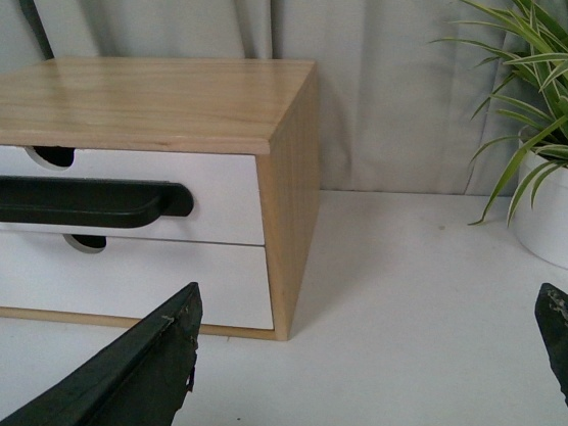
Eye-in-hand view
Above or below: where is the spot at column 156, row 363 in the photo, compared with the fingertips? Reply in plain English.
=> In the photo, the spot at column 156, row 363 is below the fingertips.
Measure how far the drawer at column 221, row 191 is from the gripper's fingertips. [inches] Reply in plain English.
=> Looks like 8.8 inches.
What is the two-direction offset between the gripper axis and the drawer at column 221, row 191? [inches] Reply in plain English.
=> The gripper should go 3.5 inches left and 3.0 inches down.
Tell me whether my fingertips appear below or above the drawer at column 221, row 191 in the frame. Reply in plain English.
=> The fingertips appear below the drawer at column 221, row 191 in the frame.
